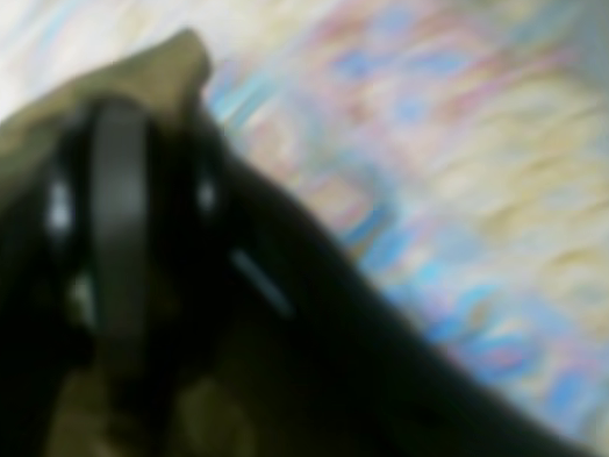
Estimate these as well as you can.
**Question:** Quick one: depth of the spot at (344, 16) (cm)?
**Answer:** 31.2

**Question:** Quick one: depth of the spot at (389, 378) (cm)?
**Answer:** 6.8

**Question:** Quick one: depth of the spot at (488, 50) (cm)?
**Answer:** 32.4

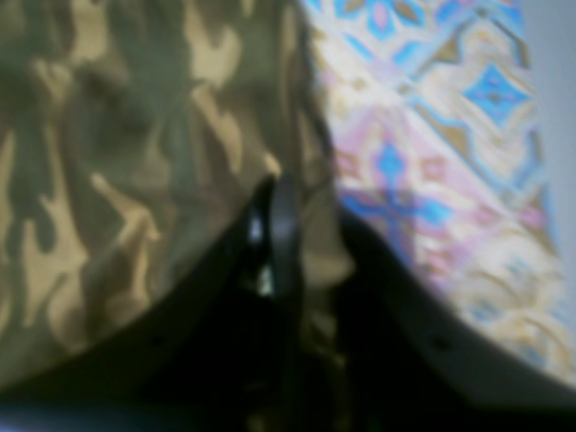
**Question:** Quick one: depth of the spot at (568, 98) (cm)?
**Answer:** 19.6

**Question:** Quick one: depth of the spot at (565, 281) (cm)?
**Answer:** 16.0

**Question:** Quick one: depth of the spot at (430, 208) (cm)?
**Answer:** 16.3

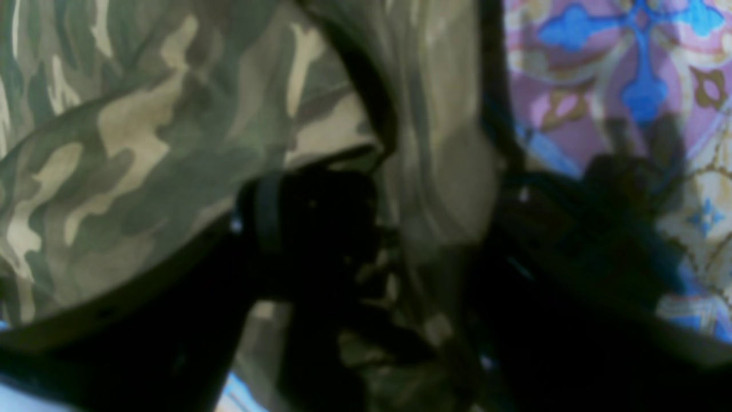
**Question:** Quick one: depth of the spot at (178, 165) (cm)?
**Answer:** 11.2

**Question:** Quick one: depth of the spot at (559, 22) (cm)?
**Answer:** 7.7

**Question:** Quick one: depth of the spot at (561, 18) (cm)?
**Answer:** 7.7

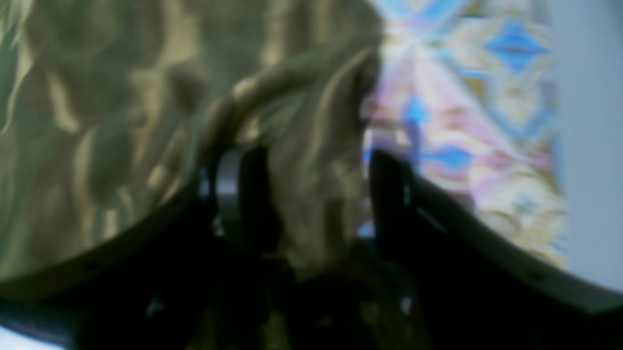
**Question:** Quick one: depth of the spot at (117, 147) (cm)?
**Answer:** 12.0

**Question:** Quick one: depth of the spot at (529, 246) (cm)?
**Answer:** 13.8

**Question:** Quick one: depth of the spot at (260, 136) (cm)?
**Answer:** 11.7

